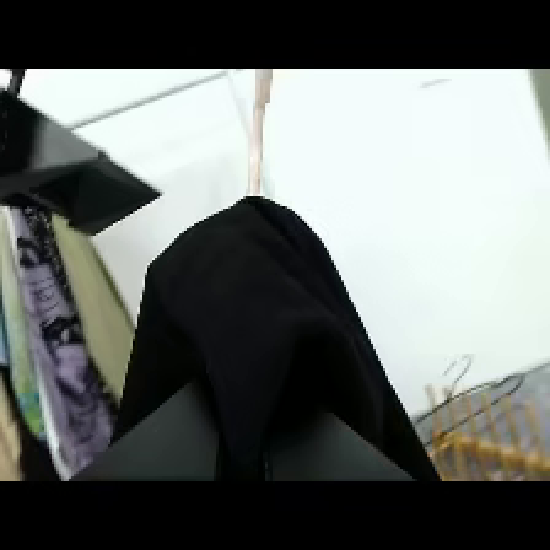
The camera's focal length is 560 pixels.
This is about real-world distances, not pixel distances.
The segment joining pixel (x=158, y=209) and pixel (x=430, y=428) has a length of 26.0 inches.
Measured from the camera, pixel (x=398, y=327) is 46.0 inches away.
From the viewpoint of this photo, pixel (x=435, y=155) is 45.5 inches away.
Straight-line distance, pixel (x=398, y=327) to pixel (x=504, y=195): 14.0 inches.
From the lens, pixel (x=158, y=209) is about 42.9 inches away.
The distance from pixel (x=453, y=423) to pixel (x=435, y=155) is 21.2 inches.
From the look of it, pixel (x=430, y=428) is 41.4 inches from the camera.
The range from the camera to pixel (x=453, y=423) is 40.9 inches.
